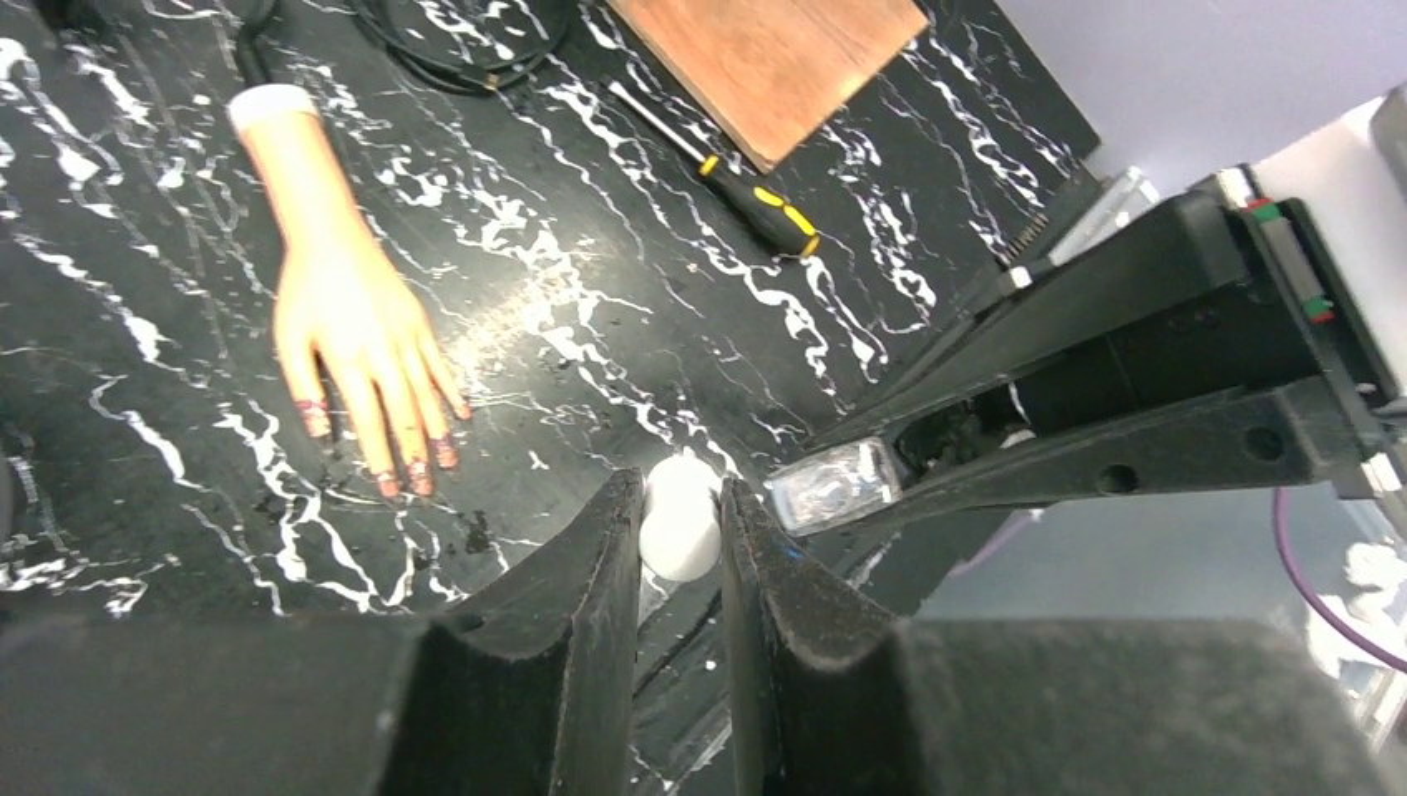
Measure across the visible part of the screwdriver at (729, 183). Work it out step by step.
Physical size ~ 19.8 cm
Endpoints: (607, 85), (813, 250)
Size in the image = sqrt((813 - 607)**2 + (250 - 85)**2) = 264 px
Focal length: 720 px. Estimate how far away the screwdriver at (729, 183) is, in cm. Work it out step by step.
Distance = focal length * physical size / size in the image = 720 * 19.8 / 264 = 54.0 cm
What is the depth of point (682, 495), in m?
0.139
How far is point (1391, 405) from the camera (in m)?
0.155
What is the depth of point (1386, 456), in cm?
15.7
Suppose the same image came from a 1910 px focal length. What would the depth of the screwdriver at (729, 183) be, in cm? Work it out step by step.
Distance = focal length * physical size / size in the image = 1910 * 19.8 / 264 = 143.2 cm
